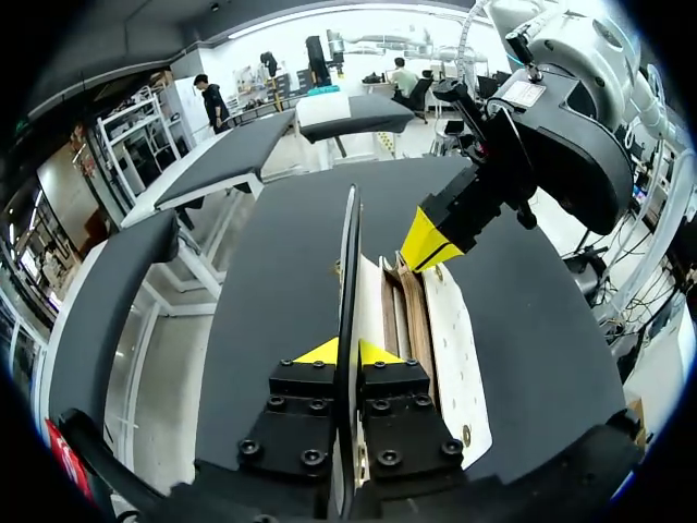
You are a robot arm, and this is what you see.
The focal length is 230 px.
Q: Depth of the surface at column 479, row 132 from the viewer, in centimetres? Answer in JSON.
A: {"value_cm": 10}
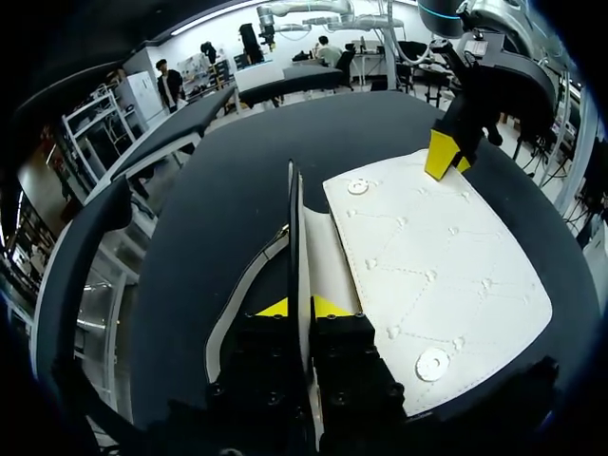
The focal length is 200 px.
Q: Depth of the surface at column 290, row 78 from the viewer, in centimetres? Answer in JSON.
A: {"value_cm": 106}
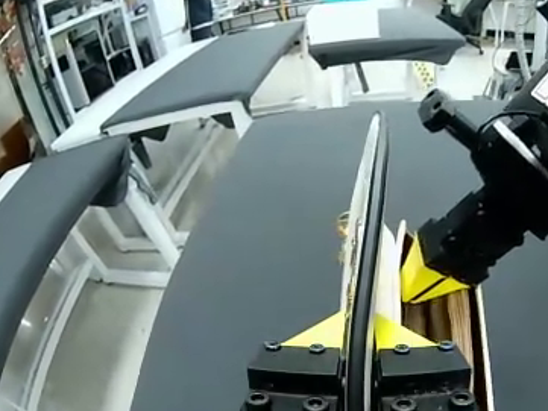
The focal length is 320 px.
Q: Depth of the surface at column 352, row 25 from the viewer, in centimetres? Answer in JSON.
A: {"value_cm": 128}
